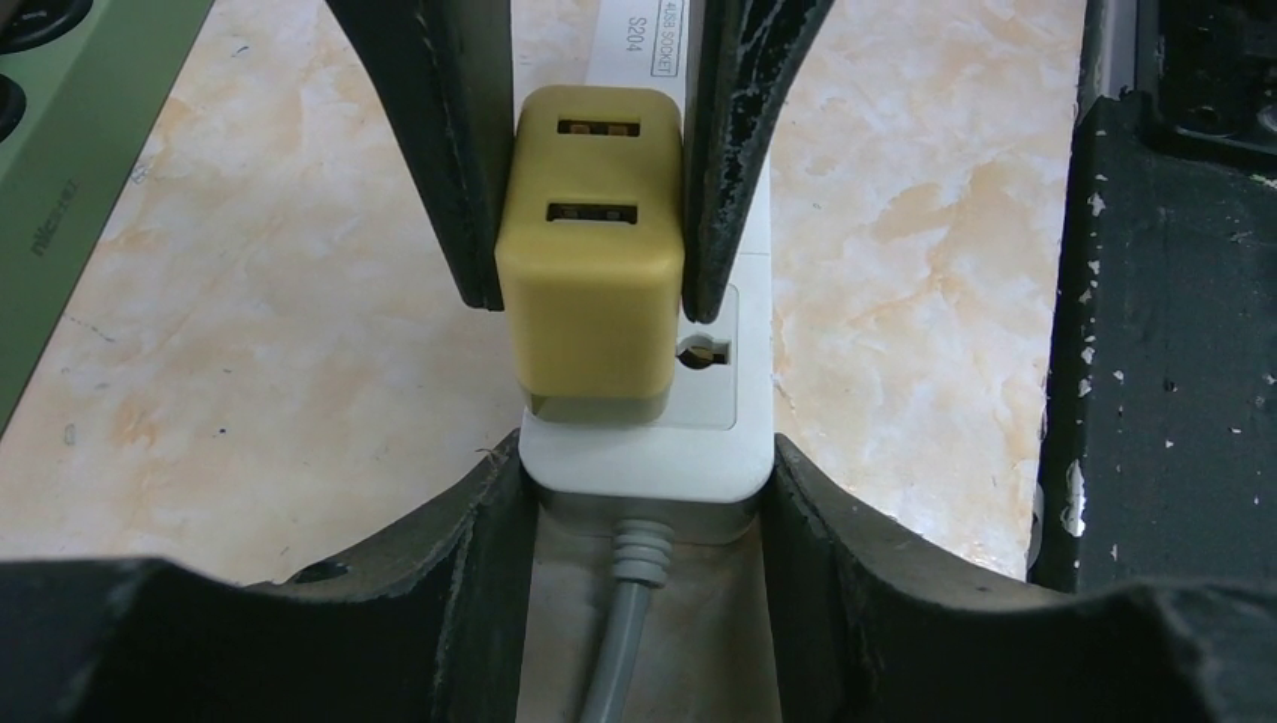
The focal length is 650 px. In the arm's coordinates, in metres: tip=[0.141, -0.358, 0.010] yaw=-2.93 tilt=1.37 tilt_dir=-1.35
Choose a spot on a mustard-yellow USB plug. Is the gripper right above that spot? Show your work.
Mustard-yellow USB plug: at (592, 225)
Going straight down, the gripper lands at: (649, 445)
Error right in the picture ≈ -0.005 m
Error up in the picture ≈ 0.003 m
Picture right, in the arm's axes = (cos(yaw), sin(yaw)) = (cos(-2.93), sin(-2.93)) = (-0.978, -0.210)
Picture up, in the arm's axes = (-sin(yaw), cos(yaw)) = (0.210, -0.978)
Move = error right * picture right + error up * picture up = -0.005 * (-0.978, -0.210) + 0.003 * (0.210, -0.978) = (0.006, -0.002) m
Goal = tip + move = (0.141, -0.358) + (0.006, -0.002) = (0.147, -0.360) m
Length of the move = sqrt(0.006^2 + (-0.002)^2) = 0.006 m
Lined up (within 0.02 m)? 0.006 < 0.02, so yes
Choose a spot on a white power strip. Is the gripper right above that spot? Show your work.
White power strip: at (676, 470)
Going straight down, the gripper lands at: (649, 445)
Error right in the picture ≈ 0.006 m
Error up in the picture ≈ -0.015 m
Picture right, in the arm's axes = (cos(yaw), sin(yaw)) = (cos(-2.93), sin(-2.93)) = (-0.978, -0.210)
Picture up, in the arm's axes = (-sin(yaw), cos(yaw)) = (0.210, -0.978)
Move = error right * picture right + error up * picture up = 0.006 * (-0.978, -0.210) + (-0.015) * (0.210, -0.978) = (-0.009, 0.013) m
Goal = tip + move = (0.141, -0.358) + (-0.009, 0.013) = (0.132, -0.345) m
Length of the move = sqrt((-0.009)^2 + 0.013^2) = 0.016 m
Lined up (within 0.02 m)? 0.016 < 0.02, so yes
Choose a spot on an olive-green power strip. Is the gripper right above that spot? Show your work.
Olive-green power strip: at (91, 51)
Going straight down, the gripper lands at: (649, 445)
Error right in the picture ≈ -0.158 m
Error up in the picture ≈ 0.110 m
Picture right, in the arm's axes = (cos(yaw), sin(yaw)) = (cos(-2.93), sin(-2.93)) = (-0.978, -0.210)
Picture up, in the arm's axes = (-sin(yaw), cos(yaw)) = (0.210, -0.978)
Move = error right * picture right + error up * picture up = -0.158 * (-0.978, -0.210) + 0.110 * (0.210, -0.978) = (0.178, -0.074) m
Goal = tip + move = (0.141, -0.358) + (0.178, -0.074) = (0.319, -0.432) m
Length of the move = sqrt(0.178^2 + (-0.074)^2) = 0.193 m
Lined up (within 0.02 m)? 0.193 >= 0.02, so no
